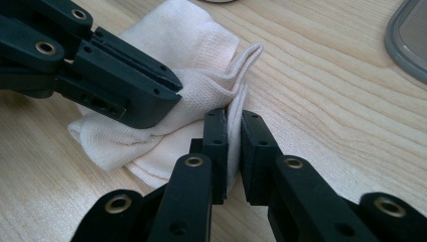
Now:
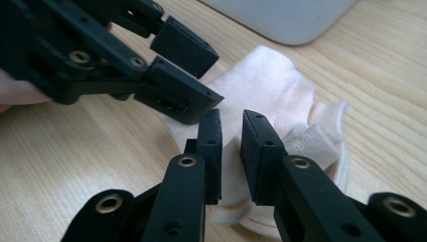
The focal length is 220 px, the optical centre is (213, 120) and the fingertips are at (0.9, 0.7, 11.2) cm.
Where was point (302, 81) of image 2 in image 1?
[220, 33]
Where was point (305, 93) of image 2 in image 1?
[225, 47]
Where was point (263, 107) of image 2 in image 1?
[175, 65]
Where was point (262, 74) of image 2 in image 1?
[174, 28]
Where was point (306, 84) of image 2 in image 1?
[226, 37]
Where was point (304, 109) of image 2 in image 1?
[223, 64]
